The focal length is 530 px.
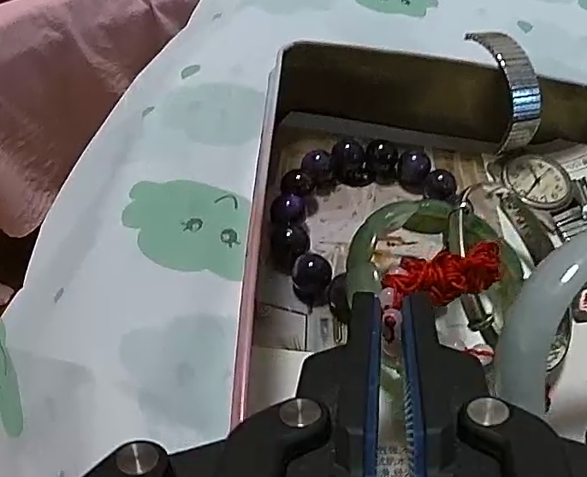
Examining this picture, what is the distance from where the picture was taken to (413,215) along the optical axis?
17.4cm

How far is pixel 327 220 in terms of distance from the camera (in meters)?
0.20

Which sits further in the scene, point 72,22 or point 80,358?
point 72,22

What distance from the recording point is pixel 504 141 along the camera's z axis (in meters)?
0.21

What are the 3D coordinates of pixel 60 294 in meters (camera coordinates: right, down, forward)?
(-0.091, 0.024, 0.191)

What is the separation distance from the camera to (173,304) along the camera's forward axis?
0.17 metres

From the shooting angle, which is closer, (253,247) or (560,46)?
(253,247)

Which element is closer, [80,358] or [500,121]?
[80,358]

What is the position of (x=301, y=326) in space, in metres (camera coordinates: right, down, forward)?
(0.002, 0.029, 0.171)

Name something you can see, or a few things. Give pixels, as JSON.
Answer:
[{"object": "green jade bangle", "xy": [379, 233]}, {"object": "dark purple bead bracelet", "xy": [345, 166]}]

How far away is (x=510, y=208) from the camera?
19.5 centimetres

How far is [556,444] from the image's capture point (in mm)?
68

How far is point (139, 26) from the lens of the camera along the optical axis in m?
0.69

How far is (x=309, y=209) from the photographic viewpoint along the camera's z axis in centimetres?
20.5

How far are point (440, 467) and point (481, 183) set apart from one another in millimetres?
170

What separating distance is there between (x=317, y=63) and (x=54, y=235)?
0.466ft

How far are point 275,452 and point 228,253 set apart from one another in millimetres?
118

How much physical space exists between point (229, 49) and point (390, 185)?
126mm
